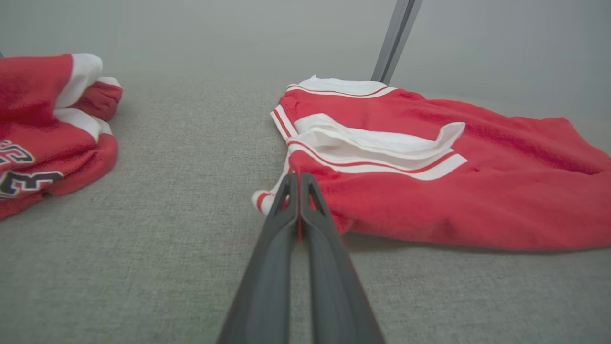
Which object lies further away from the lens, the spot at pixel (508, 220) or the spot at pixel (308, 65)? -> the spot at pixel (308, 65)
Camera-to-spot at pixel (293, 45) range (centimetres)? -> Maybe 57.1 centimetres.
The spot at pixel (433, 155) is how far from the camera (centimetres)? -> Roughly 18.9 centimetres.
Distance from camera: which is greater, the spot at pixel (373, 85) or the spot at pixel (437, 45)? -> Looks like the spot at pixel (437, 45).
